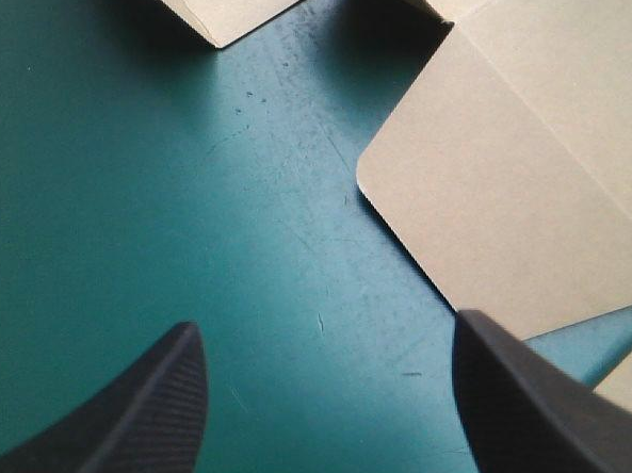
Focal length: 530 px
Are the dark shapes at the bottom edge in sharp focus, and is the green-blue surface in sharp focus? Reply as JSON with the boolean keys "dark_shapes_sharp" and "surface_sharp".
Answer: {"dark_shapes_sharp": false, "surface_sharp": true}
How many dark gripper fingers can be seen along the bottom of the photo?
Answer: Two dark gripper fingers can be seen.
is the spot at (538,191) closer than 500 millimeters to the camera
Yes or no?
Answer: Yes.
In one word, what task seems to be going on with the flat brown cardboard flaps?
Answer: Folding
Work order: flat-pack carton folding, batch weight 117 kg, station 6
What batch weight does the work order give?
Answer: 117 kg
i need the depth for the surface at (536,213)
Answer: 280 millimeters.
